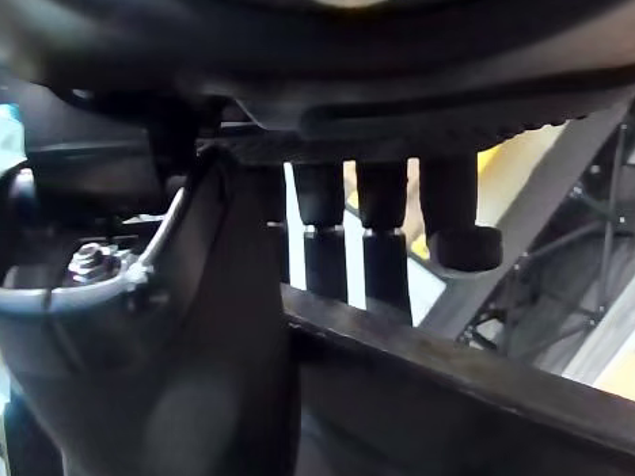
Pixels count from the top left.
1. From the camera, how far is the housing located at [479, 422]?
Close to 6.8 cm.
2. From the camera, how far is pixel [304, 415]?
Close to 8.5 cm.
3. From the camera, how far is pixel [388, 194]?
Close to 14.6 cm.
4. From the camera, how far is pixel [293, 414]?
Close to 8.2 cm.
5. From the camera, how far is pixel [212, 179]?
Close to 6.4 cm.
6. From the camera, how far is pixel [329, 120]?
Close to 6.2 cm.
